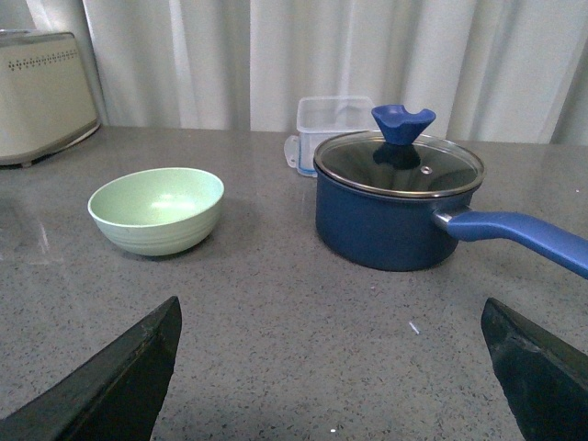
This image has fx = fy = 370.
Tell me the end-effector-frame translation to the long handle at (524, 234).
14.9 cm right, 6.1 cm down, 13.7 cm forward

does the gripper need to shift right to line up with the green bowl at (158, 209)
no

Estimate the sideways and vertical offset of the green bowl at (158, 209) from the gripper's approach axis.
17.1 cm left, 13.2 cm down

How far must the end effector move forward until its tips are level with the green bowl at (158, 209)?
30.9 cm

